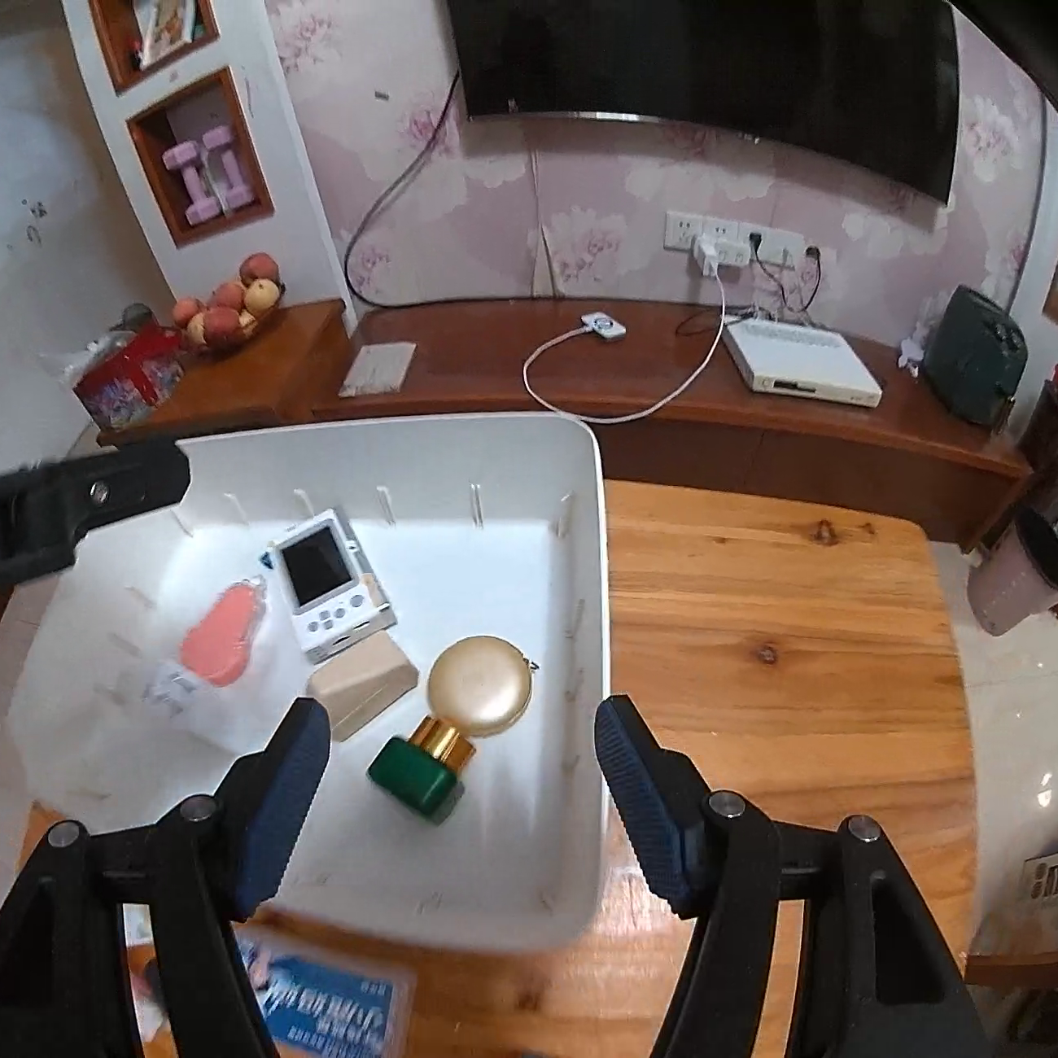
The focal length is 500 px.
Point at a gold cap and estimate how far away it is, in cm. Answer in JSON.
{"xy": [436, 736], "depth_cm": 21.4}
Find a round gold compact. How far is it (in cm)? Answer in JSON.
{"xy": [481, 681], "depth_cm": 24.0}
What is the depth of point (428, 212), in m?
0.85
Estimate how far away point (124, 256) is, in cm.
155.3
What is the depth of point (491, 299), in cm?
102.6
